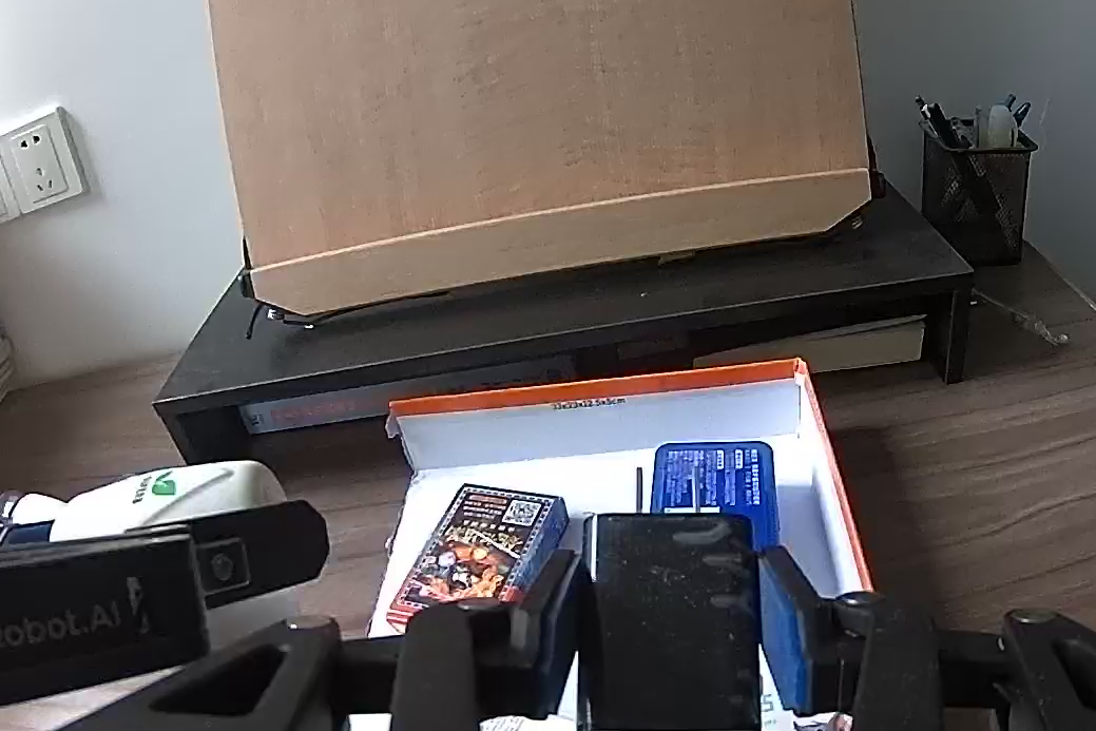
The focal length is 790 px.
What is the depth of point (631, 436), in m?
0.43
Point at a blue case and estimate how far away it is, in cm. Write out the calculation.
Position in the image: (702, 475)
Opposite edges: (650, 495), (776, 495)
Size in pixels = 776 - 650 = 126 px
Physical size ≈ 5.8 cm
Distance = focal length * physical size / size in pixels = 790 * 5.8 / 126 = 36.4 cm
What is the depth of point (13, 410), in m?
0.57
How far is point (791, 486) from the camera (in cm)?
39.7
